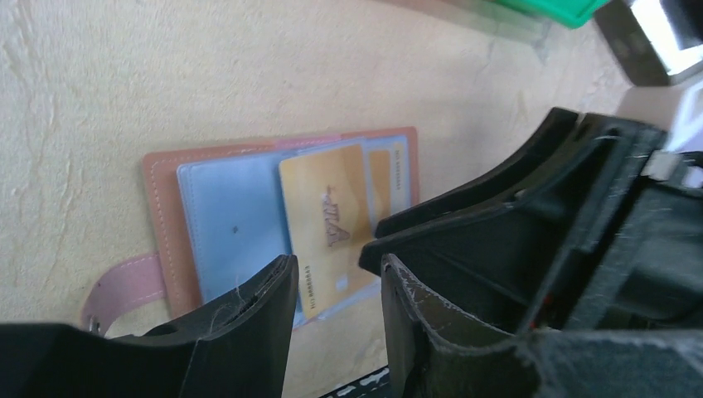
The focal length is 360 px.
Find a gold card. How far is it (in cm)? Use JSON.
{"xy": [323, 176], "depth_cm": 19.2}
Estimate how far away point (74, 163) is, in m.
0.133
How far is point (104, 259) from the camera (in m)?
0.142
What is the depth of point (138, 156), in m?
0.146
